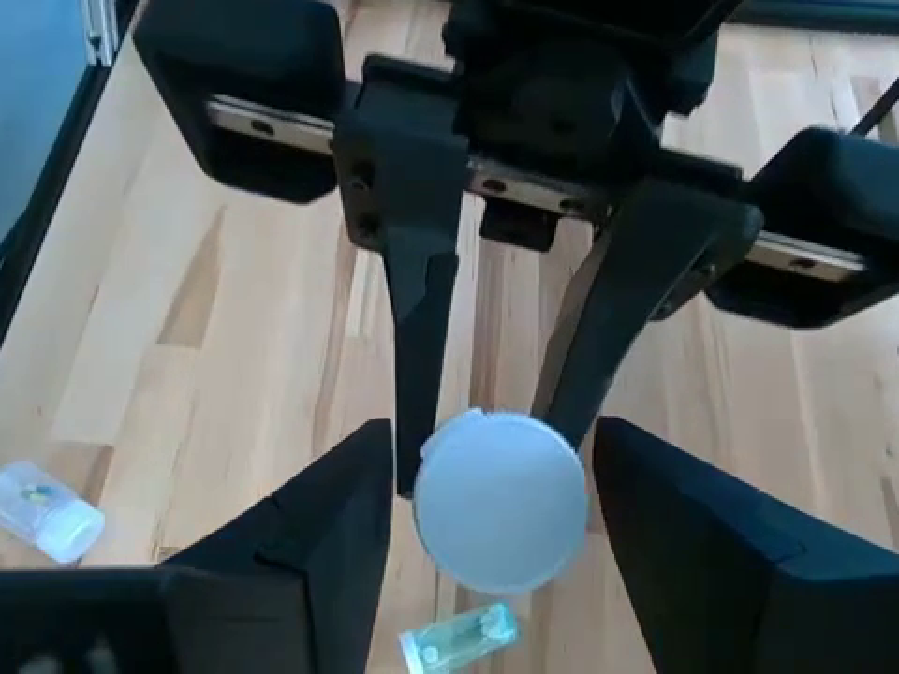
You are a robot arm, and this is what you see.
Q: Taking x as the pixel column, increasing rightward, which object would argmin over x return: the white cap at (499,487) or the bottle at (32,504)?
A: the bottle
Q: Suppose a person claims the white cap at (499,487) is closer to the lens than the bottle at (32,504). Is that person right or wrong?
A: right
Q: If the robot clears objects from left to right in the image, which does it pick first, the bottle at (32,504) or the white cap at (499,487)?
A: the bottle
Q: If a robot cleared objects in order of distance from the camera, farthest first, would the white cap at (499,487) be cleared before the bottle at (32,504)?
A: no
